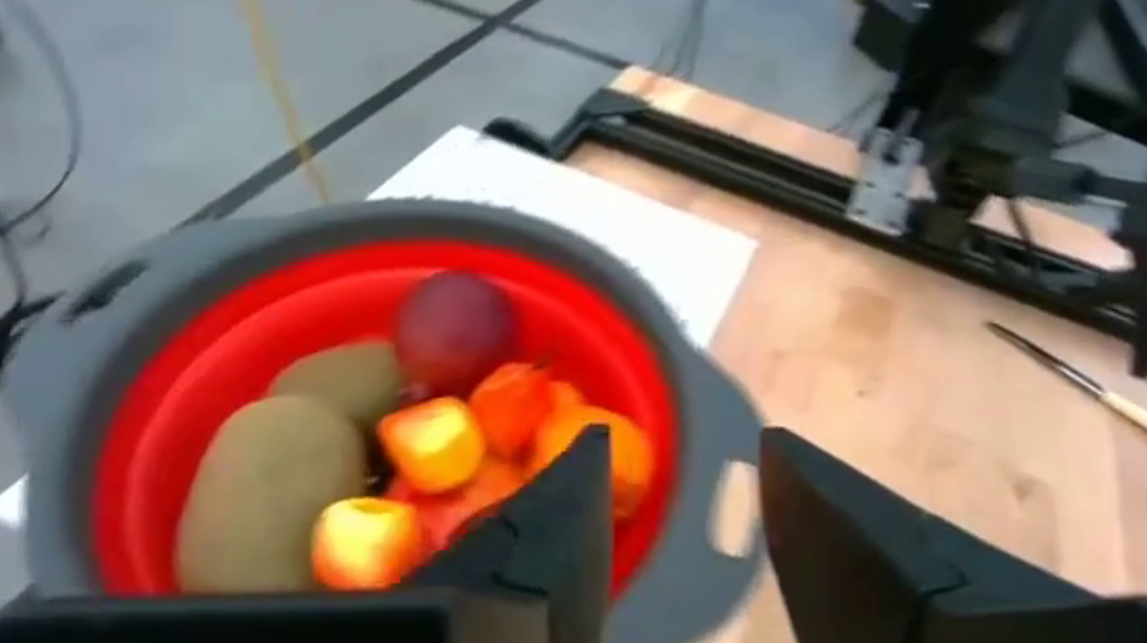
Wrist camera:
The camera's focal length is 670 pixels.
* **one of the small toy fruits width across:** 2.8 cm
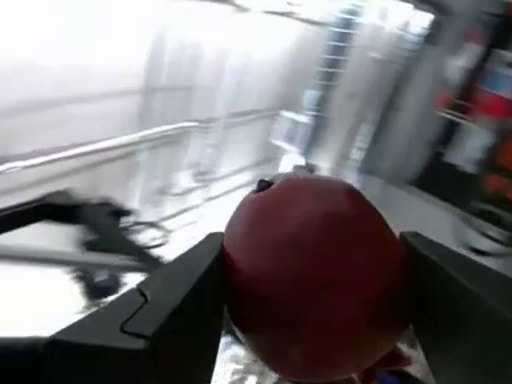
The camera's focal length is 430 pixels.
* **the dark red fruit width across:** 4.0 cm
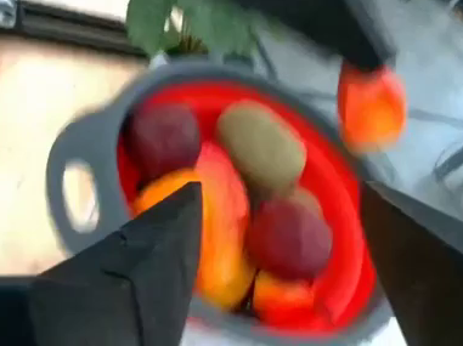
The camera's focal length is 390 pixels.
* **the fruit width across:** 4.9 cm
